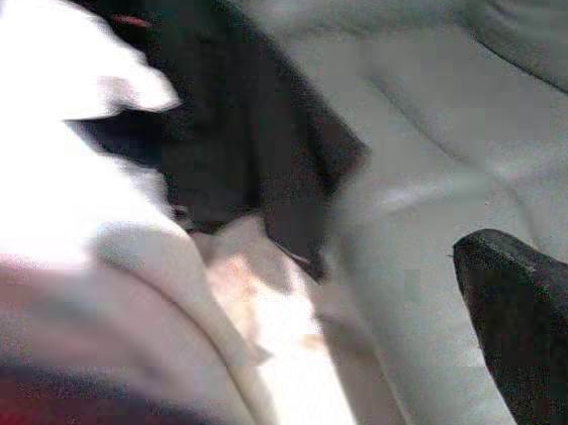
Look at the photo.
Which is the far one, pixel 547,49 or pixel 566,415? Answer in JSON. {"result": "pixel 547,49"}
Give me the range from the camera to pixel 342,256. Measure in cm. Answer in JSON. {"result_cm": 53.6}
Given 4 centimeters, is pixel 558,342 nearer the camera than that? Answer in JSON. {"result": false}
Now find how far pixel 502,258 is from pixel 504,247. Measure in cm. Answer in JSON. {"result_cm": 0.4}
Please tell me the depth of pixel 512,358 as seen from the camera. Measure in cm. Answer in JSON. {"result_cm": 7.7}
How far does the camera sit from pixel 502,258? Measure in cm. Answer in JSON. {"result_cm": 7.9}
